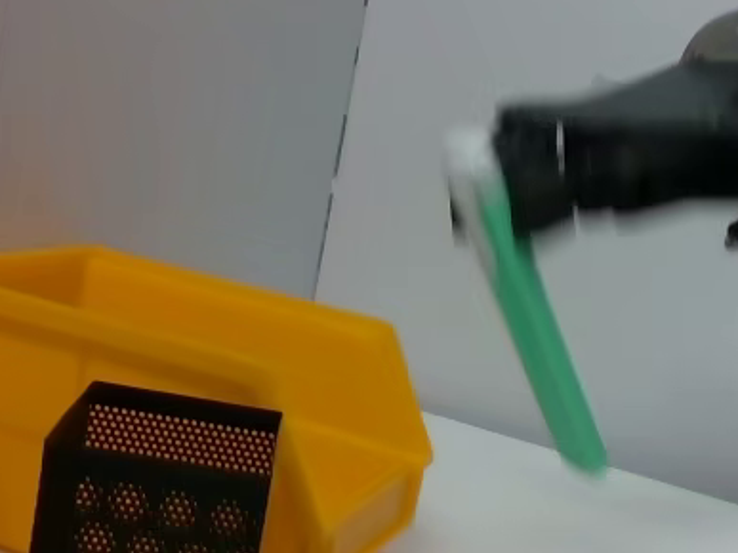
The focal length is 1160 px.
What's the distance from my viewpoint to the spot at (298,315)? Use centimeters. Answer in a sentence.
The depth of the spot at (298,315) is 59.2cm.
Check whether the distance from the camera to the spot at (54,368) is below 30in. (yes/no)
Yes
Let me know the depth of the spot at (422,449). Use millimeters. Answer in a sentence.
From where the picture was taken, the spot at (422,449) is about 581mm away.
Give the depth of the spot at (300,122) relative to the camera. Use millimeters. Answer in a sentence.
Measured from the camera, the spot at (300,122) is 842mm away.
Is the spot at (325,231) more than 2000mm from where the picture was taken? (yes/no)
No
